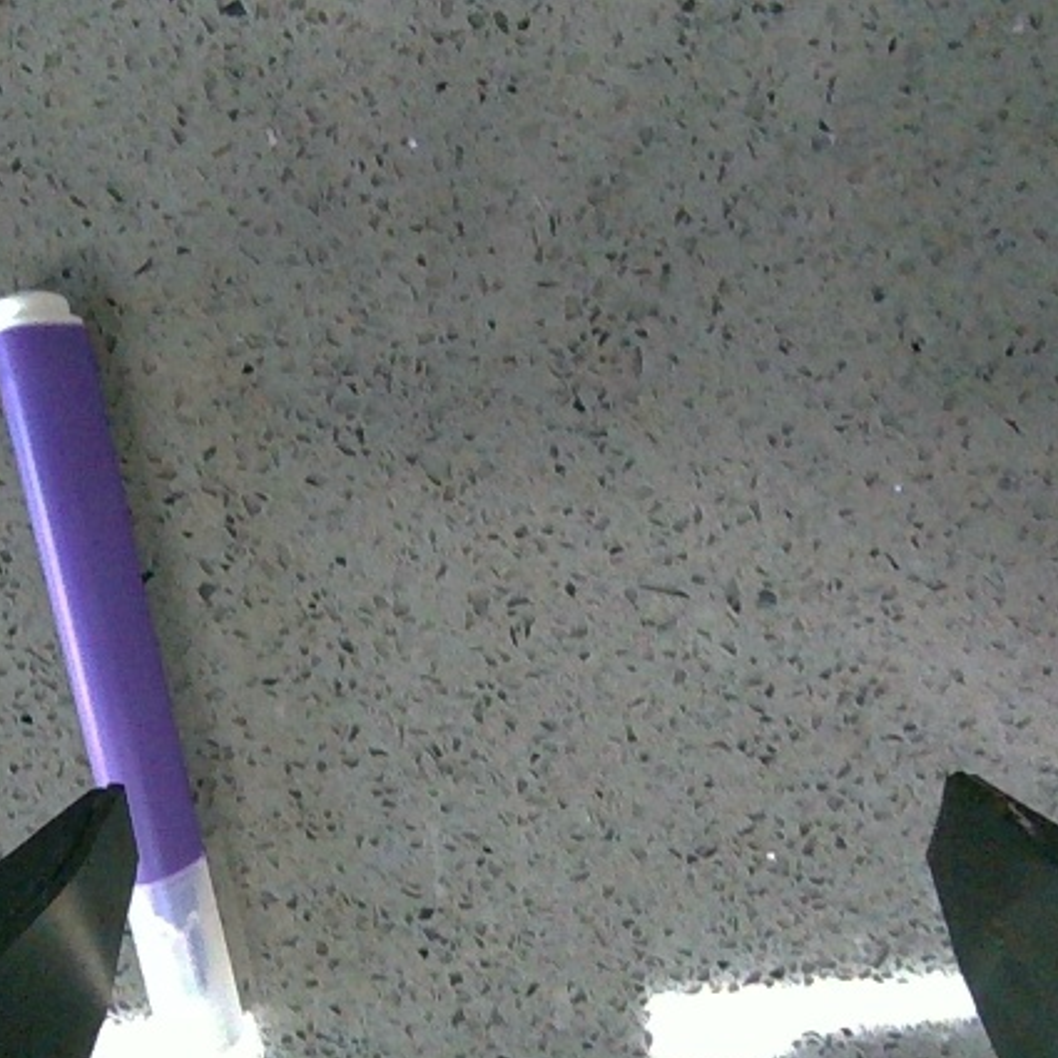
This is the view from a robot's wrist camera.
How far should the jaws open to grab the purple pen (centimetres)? 1.5cm
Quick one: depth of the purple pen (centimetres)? 16.3cm
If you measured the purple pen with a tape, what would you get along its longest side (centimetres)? 13.1cm
